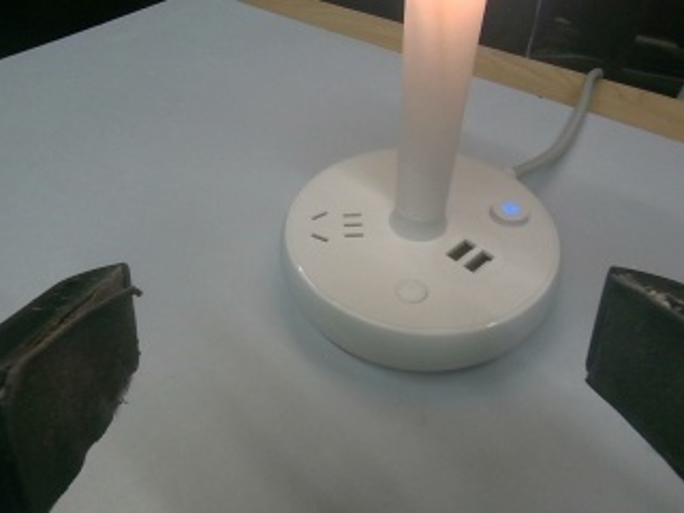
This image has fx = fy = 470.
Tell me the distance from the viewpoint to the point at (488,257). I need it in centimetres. 18.7
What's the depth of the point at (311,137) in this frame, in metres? 0.302
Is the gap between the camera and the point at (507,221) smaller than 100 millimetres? no
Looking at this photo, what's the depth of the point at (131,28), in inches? 17.3
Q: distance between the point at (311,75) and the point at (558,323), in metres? 0.261
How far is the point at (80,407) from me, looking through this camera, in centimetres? 6.8
